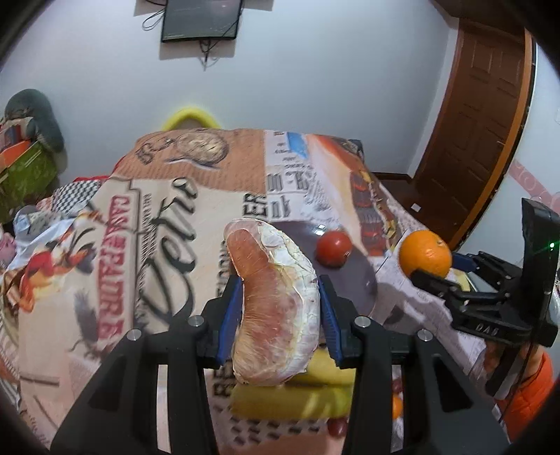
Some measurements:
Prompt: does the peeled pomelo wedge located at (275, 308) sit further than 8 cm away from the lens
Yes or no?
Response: Yes.

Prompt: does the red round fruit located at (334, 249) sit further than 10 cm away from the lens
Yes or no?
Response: Yes.

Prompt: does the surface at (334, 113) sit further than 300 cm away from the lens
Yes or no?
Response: No.

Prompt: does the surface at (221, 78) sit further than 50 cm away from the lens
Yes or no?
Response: Yes.

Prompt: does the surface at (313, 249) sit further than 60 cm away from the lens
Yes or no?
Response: No.

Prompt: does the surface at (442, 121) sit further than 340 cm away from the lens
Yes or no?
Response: No.

